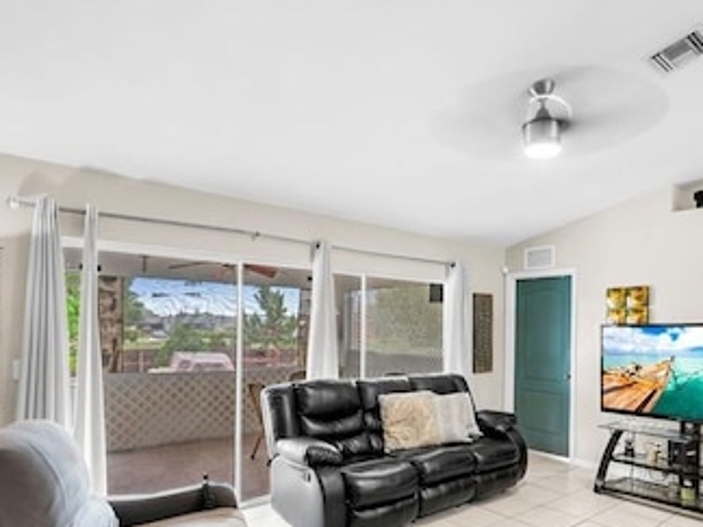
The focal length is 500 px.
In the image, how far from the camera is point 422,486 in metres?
3.35

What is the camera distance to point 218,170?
3.72 m

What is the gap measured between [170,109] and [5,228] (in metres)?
1.28

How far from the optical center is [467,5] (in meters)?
2.21

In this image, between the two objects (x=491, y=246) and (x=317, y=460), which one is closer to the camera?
(x=317, y=460)

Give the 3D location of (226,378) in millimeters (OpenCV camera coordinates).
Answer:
(-1091, 1110, 4748)

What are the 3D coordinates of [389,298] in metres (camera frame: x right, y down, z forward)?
(0.47, 0.41, 5.27)

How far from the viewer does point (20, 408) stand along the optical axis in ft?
10.2

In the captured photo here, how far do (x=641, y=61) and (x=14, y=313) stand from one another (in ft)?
12.6

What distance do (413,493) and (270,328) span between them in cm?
194

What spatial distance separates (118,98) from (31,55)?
1.31 ft

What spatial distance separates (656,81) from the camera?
276cm

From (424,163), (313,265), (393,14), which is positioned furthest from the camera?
(313,265)

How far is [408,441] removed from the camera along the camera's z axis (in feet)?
12.5

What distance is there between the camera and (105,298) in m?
3.90

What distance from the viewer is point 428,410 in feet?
12.9

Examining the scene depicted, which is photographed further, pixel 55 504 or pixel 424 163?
pixel 424 163

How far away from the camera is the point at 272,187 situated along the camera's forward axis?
4019 mm

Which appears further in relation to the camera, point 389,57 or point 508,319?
point 508,319

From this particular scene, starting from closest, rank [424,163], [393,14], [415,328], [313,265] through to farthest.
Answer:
1. [393,14]
2. [424,163]
3. [313,265]
4. [415,328]

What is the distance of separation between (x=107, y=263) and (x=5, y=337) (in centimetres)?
83

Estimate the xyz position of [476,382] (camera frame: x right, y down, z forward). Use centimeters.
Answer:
(148, 139, 541)

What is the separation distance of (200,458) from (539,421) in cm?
359
